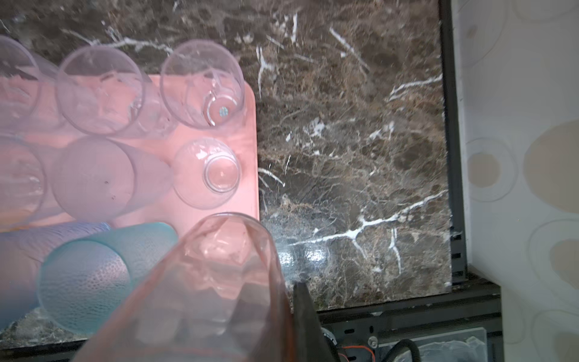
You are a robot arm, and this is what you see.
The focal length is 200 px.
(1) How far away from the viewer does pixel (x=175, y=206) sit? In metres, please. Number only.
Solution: 0.292
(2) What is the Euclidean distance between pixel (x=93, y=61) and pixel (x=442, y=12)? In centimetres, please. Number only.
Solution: 48.8
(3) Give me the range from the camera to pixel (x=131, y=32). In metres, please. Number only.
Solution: 0.288
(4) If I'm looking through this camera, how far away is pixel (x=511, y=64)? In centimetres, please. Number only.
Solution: 29.7
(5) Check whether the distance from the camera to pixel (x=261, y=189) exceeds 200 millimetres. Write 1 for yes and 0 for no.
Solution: 1
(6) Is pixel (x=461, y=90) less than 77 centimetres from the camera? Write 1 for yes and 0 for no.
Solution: 1
